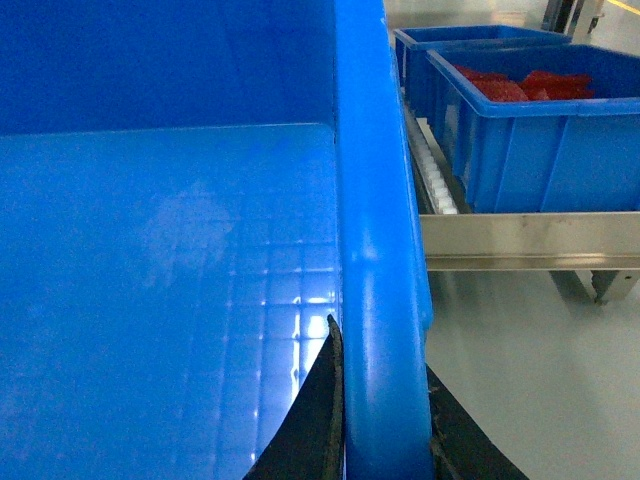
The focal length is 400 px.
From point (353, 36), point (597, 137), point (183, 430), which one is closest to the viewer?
point (353, 36)

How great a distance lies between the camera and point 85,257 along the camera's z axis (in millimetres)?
272

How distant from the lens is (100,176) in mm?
300

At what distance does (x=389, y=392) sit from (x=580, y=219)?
0.633 m

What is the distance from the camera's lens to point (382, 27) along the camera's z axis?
122mm

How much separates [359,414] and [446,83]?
816 mm

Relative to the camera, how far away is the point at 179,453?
21.0 centimetres

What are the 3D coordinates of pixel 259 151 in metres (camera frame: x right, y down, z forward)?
(-0.051, -0.072, 0.302)

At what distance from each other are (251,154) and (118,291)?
0.133m

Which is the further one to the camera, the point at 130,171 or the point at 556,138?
the point at 556,138

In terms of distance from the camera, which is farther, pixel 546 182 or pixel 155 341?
pixel 546 182

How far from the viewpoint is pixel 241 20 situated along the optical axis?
0.786 ft

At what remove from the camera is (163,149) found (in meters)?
0.309

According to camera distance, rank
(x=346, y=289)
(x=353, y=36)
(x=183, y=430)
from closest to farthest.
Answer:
(x=346, y=289)
(x=353, y=36)
(x=183, y=430)

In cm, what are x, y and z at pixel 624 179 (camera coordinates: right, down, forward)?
(42.5, -9.7, 56.9)

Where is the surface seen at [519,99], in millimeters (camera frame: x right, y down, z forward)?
(391, -301, 810)

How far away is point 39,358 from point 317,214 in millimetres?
194

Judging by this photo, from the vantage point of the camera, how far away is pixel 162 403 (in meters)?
0.224

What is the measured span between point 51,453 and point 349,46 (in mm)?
249

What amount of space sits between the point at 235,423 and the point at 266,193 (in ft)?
0.497

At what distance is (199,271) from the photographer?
262 mm

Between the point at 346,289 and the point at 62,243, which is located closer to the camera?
the point at 346,289

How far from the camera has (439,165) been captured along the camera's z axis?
787 millimetres
